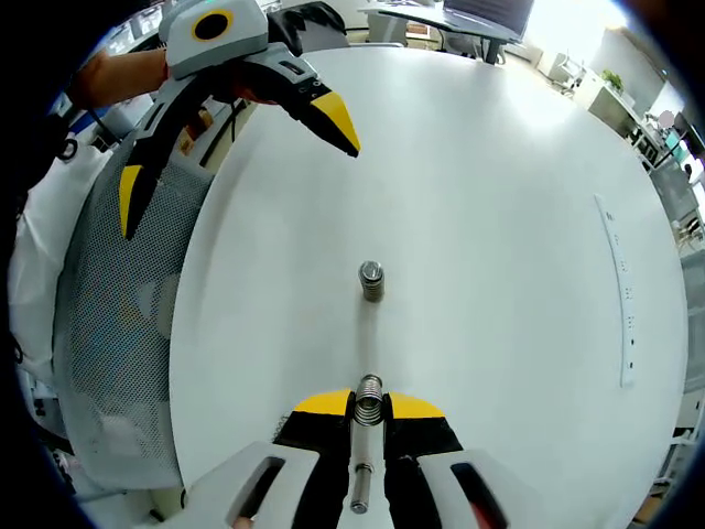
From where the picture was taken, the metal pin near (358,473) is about 14.6 cm away.
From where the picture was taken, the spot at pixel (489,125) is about 25.0 cm away.
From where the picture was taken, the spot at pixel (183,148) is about 101.7 cm away.
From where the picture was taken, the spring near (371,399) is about 10.8 cm away.
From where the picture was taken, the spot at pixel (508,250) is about 19.6 cm away.
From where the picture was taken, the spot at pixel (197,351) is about 18.3 cm away.
